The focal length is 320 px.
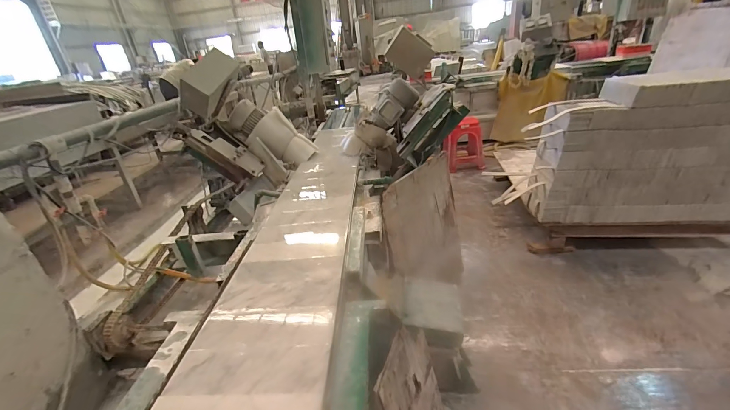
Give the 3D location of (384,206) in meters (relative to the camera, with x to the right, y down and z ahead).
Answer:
(0.079, 0.006, 1.302)

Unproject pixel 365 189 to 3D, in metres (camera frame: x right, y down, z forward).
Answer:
(0.001, -0.067, 1.406)

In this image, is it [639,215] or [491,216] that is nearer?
[639,215]

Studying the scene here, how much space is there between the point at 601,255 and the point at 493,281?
638mm

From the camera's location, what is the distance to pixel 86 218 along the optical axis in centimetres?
185.2

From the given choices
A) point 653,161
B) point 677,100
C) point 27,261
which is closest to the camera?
point 27,261

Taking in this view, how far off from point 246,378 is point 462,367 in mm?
831

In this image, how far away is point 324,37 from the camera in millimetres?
1999

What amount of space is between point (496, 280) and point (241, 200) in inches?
53.60

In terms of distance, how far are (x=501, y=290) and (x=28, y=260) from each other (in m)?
1.962

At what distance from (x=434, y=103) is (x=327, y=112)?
1447 mm

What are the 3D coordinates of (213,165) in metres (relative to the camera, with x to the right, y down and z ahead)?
(-0.713, -0.185, 1.530)

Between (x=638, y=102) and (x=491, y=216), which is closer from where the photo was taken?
(x=638, y=102)

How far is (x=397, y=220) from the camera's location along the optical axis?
4.476ft

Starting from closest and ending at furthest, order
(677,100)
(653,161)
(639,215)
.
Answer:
(677,100)
(653,161)
(639,215)

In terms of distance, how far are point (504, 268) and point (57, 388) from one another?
203.8 centimetres

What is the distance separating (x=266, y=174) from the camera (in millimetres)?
1579

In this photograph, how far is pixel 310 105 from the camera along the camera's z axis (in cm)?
219.5

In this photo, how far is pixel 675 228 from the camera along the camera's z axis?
173.0 cm

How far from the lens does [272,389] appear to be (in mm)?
582

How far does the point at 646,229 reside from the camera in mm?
1750

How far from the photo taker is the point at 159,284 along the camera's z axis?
6.260 ft

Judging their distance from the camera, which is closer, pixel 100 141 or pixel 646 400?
pixel 646 400
